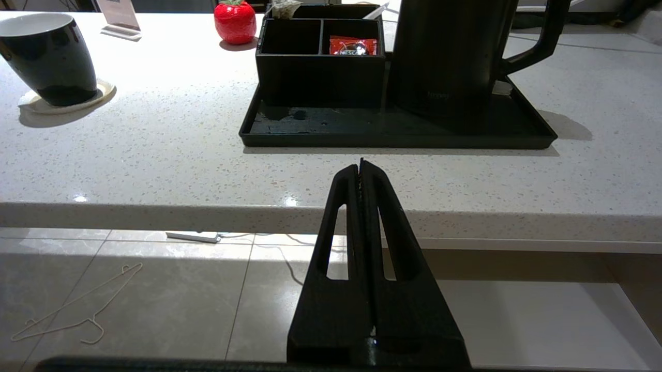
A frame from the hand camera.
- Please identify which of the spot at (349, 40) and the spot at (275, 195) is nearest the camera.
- The spot at (275, 195).
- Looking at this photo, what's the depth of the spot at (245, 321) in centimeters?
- Around 116.9 cm.
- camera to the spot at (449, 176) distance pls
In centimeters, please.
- Around 34.2 cm.
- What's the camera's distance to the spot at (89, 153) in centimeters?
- Around 36.8 cm.
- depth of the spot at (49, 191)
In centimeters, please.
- Around 32.6 cm.
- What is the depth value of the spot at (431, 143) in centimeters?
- Around 37.1 cm.
